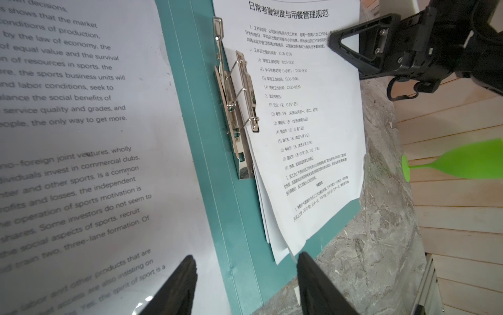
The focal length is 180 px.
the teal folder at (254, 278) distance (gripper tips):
7.8 centimeters
